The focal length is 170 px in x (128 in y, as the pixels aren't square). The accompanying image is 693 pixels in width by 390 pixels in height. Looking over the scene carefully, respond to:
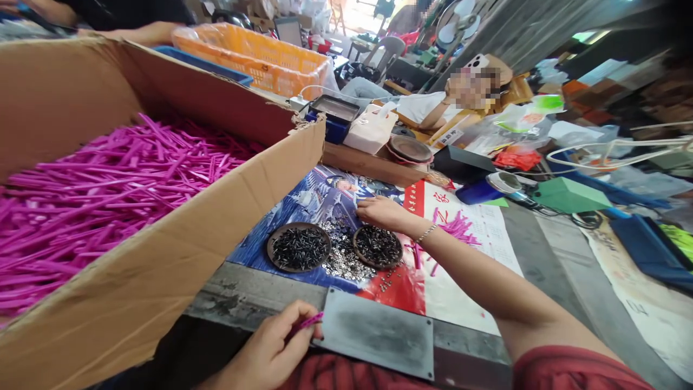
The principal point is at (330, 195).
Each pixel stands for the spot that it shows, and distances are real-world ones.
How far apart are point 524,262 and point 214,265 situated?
732 millimetres

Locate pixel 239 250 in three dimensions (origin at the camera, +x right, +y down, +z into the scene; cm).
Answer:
(-16.4, 13.3, 30.8)

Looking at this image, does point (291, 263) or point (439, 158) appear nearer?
point (291, 263)

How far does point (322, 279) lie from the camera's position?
31.0cm

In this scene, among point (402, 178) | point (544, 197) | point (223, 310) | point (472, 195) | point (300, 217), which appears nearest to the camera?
point (223, 310)

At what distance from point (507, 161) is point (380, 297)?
0.872 metres

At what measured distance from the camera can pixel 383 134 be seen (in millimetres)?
369

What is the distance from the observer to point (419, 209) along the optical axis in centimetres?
47.7

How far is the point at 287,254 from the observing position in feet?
1.006

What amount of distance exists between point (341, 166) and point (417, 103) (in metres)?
1.140

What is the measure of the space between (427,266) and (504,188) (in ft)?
1.137

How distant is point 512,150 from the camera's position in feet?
2.325

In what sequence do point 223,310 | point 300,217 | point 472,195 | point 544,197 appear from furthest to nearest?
point 544,197 > point 472,195 > point 300,217 > point 223,310

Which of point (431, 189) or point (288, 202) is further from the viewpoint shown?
point (431, 189)

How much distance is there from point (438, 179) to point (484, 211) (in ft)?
0.674

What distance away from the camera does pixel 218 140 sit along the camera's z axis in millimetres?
356

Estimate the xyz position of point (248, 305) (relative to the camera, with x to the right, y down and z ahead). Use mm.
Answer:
(-129, 227, 267)

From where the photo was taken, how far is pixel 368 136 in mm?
375

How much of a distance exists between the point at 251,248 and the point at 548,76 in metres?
2.172

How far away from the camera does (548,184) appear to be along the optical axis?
2.140 ft

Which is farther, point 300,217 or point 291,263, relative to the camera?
point 300,217

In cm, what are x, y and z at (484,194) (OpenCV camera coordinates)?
(47.0, -0.5, 52.3)

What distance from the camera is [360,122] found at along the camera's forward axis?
0.365m
